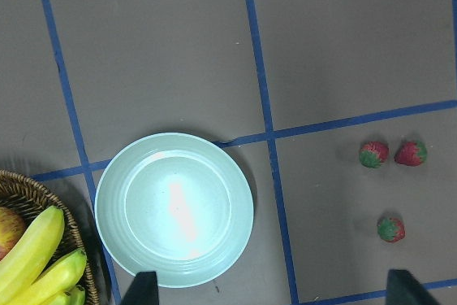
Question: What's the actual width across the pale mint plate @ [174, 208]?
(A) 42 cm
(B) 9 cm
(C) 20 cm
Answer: (C)

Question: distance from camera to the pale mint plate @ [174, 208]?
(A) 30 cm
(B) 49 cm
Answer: (B)

